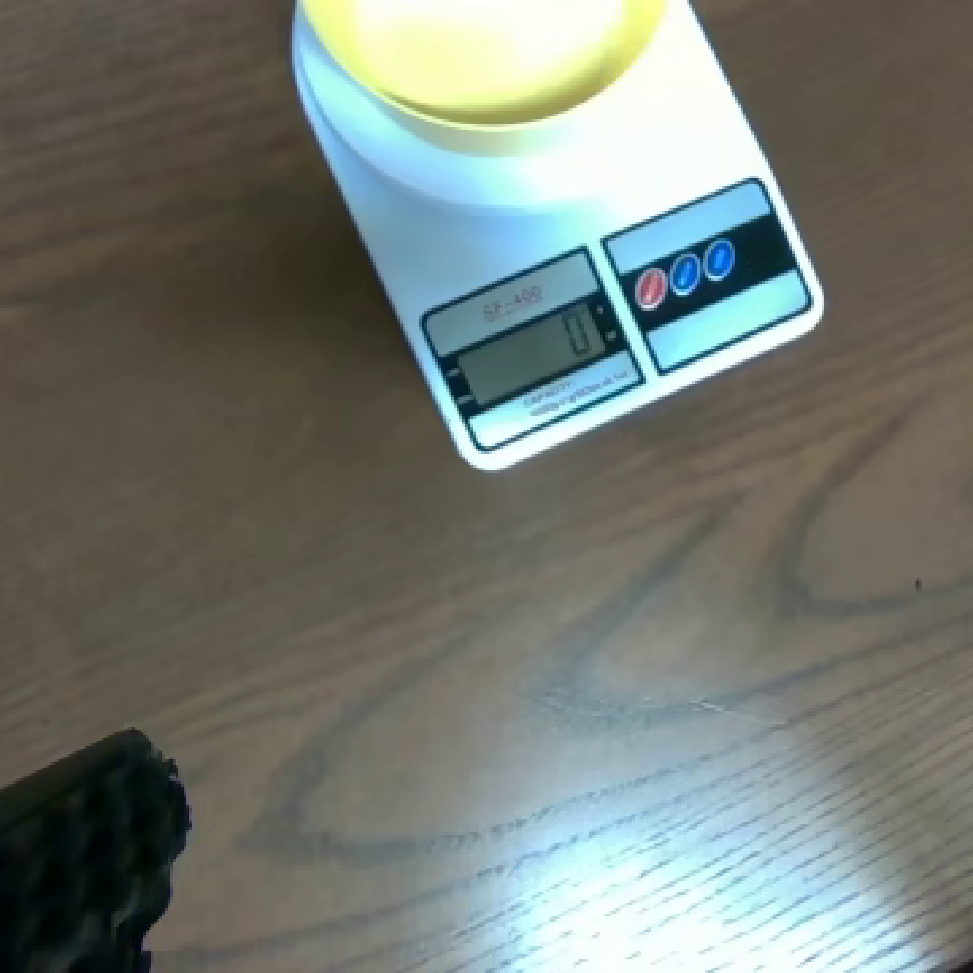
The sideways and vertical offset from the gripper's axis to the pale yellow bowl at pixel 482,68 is 4 cm to the left and 7 cm up.
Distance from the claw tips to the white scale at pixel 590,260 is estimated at 26 cm.
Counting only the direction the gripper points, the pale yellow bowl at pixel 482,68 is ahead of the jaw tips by 27 cm.
